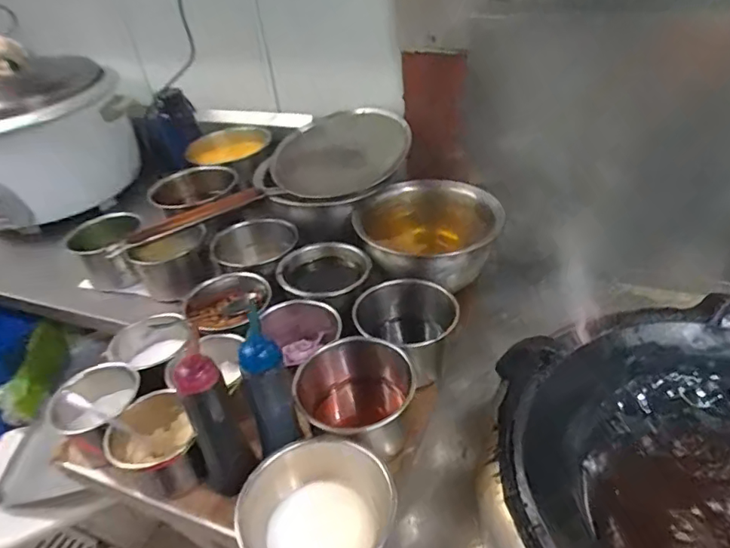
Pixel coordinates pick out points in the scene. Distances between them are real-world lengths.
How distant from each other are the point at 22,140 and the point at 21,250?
28.1cm

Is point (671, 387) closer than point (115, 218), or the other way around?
point (671, 387)

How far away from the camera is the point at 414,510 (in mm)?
731

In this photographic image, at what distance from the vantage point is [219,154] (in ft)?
3.78

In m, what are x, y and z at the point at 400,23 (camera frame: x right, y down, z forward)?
(0.072, -0.513, 1.081)

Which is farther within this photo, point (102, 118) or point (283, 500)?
point (102, 118)

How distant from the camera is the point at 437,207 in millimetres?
1003

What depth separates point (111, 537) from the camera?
4.741ft

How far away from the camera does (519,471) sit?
611mm

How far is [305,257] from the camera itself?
93.3 cm

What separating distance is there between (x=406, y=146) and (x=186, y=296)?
1.685ft

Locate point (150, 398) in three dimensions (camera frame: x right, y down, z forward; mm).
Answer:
(-291, 169, 731)

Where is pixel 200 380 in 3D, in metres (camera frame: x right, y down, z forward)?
(-0.181, 0.118, 0.594)

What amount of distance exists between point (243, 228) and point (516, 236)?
53.8 centimetres

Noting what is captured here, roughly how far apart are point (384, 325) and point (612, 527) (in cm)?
44.4

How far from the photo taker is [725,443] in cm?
62.4

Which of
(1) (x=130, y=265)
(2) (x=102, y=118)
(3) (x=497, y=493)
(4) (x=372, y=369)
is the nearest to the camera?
(3) (x=497, y=493)

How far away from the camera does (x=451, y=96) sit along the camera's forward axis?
40.60 inches

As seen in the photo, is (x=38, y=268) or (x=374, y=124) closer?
(x=374, y=124)

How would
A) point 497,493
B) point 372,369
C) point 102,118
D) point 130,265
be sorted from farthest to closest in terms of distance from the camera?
point 102,118, point 130,265, point 372,369, point 497,493

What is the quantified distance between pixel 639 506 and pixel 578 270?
604mm

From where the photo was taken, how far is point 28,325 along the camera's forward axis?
137.5 centimetres

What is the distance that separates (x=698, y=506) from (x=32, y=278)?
1381mm
